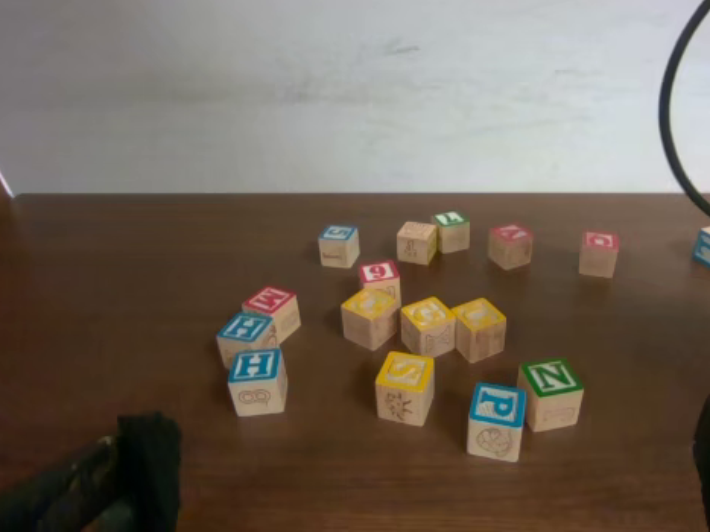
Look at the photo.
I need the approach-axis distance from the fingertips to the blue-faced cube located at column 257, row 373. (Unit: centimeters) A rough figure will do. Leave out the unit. 17
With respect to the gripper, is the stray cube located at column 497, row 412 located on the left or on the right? right
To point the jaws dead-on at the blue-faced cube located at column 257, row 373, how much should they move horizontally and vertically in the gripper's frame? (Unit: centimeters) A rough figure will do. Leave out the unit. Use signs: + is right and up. -10, -13
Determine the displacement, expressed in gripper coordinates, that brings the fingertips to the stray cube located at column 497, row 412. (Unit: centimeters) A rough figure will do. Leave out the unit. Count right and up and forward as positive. 4, -13, 14
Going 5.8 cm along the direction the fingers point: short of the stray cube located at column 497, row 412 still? Yes.
